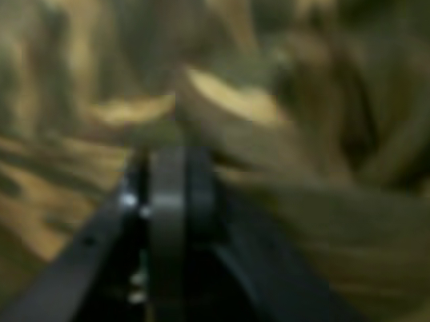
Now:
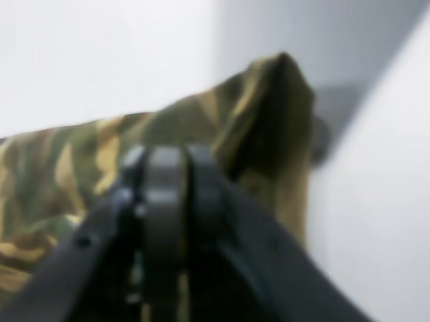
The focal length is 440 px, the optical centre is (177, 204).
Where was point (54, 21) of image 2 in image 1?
out of view
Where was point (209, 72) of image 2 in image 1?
out of view
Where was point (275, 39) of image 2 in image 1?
out of view
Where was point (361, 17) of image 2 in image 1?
out of view
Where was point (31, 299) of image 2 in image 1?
on the gripper
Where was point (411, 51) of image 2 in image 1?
out of view
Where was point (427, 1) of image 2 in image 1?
out of view
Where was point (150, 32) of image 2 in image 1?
out of view
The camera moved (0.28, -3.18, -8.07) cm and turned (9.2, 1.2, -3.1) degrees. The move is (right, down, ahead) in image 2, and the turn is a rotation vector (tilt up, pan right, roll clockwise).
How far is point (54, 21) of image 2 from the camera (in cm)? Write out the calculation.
In image 1: out of view, so can't triangulate
Estimated depth ≈ 28.9 cm
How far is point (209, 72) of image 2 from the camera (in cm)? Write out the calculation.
In image 1: out of view, so can't triangulate
Estimated depth ≈ 24.4 cm
